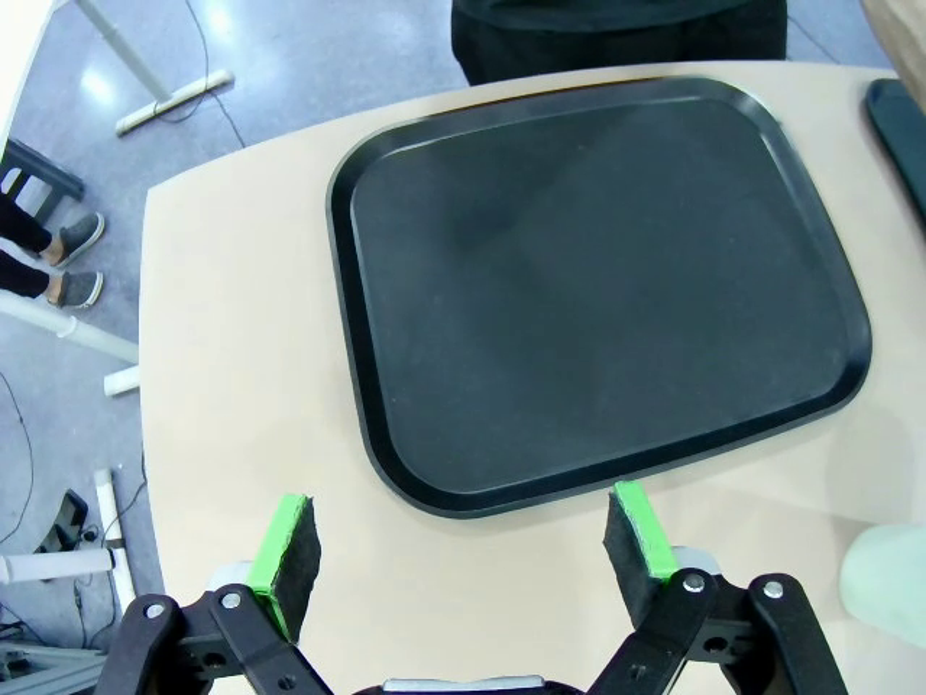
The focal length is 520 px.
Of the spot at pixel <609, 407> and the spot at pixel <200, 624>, the spot at pixel <609, 407> is lower.
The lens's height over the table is 307 millimeters.
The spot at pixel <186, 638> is 219 millimeters above the table.
